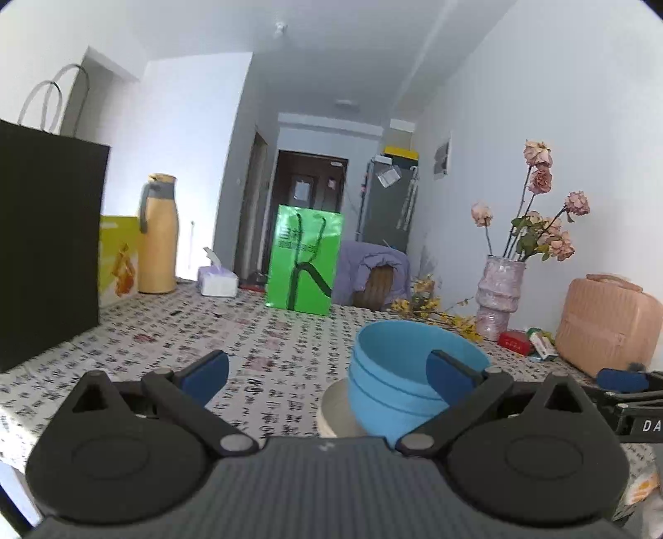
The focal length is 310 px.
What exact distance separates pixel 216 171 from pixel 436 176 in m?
2.22

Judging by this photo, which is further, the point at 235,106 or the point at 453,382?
the point at 235,106

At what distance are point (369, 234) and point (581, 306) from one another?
2983mm

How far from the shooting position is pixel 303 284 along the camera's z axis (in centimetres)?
85.5

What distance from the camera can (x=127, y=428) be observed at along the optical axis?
0.180 ft

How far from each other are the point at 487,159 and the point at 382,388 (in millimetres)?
1964

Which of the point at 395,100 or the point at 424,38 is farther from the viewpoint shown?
the point at 395,100

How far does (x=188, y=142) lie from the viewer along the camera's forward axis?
289.8 centimetres

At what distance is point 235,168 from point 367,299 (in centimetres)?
254.4

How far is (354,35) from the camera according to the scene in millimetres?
2212

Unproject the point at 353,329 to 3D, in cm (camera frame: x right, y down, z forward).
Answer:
(6.4, 13.6, 77.9)

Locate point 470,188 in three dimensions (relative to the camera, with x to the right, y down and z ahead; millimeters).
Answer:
(1010, -622, 1986)

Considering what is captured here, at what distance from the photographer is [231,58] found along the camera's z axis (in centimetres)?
273.9

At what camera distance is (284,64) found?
9.798 ft

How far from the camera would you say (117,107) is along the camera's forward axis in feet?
9.14

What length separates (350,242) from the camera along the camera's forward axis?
5.225 feet

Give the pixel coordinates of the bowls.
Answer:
(398, 382)

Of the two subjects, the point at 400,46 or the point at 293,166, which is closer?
the point at 400,46
